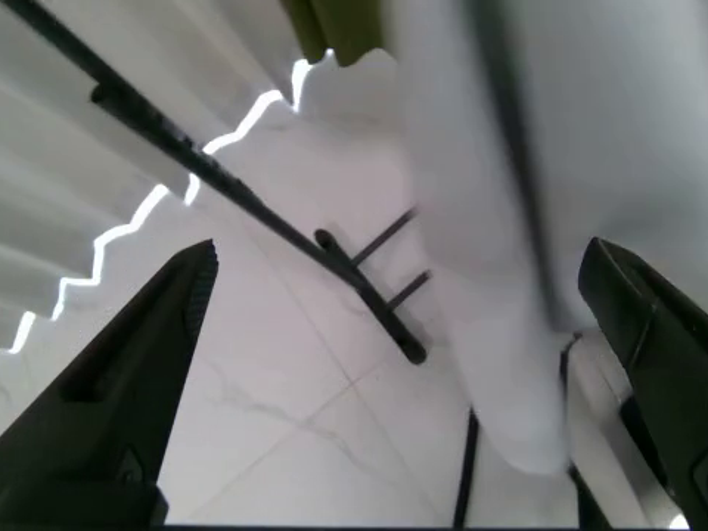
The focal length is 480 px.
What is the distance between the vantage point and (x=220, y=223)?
1349mm

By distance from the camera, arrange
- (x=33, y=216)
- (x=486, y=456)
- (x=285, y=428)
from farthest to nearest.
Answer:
(x=33, y=216), (x=285, y=428), (x=486, y=456)

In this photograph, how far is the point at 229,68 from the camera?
1283mm

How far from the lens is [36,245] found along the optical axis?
130.1 cm

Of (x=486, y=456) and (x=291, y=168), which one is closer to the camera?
(x=486, y=456)

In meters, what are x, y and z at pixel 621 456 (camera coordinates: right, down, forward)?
(0.356, 0.255, 0.623)

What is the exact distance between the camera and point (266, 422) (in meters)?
1.09

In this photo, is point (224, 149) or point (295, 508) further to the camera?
point (224, 149)

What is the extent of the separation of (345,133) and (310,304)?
47.7 centimetres

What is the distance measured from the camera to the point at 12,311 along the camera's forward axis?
139.5 cm

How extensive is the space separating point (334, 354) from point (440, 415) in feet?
0.90

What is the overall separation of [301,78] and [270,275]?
59.9 centimetres

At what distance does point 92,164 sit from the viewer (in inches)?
49.30

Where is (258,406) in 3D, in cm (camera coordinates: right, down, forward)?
(-22.1, 33.0, 111.5)

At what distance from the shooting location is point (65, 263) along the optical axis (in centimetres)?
138.2

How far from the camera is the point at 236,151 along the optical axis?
1407 mm

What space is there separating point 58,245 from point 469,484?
1241 mm

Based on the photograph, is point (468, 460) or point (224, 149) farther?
point (224, 149)

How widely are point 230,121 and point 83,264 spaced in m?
0.61

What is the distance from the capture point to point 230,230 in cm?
132.5

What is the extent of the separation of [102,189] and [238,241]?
1.347 feet

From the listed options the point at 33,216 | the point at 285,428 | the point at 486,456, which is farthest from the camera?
the point at 33,216

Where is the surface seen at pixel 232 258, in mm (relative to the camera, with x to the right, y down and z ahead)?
(-326, -17, 1287)
